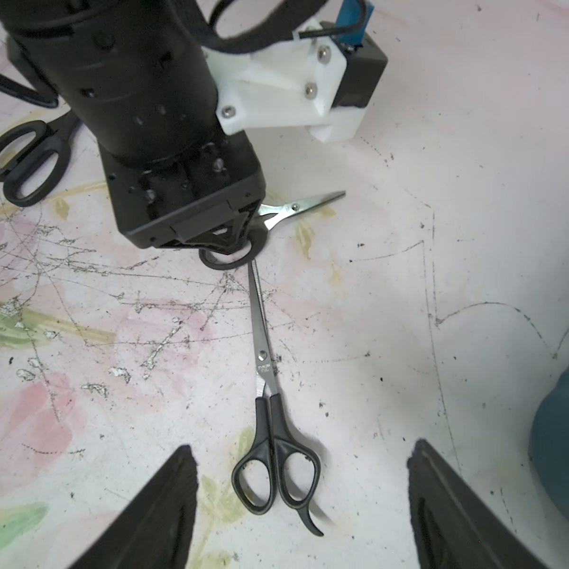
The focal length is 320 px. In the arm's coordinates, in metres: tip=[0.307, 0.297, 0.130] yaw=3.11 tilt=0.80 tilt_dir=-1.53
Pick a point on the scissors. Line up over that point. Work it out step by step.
Scissors: pixel (52, 133)
Where the gripper would land: (312, 426)
Offset right in the picture ≈ -0.230 m
Offset up in the picture ≈ 0.219 m
Picture right, in the arm's axes = (cos(yaw), sin(yaw)) = (cos(3.11), sin(3.11)) = (-1.000, 0.032)
Picture up, in the arm's axes = (-sin(yaw), cos(yaw)) = (-0.032, -1.000)
Move = offset right × picture right + offset up × picture up = -0.230 × (-1.000, 0.032) + 0.219 × (-0.032, -1.000) = (0.223, -0.226) m
New position = tip + move = (0.307, 0.297) + (0.223, -0.226) = (0.530, 0.071) m
Length of the move = √(0.223² + (-0.226)²) = 0.317 m
Lined up to begin with (within 0.02 m)? 0.317 ≥ 0.02, so no
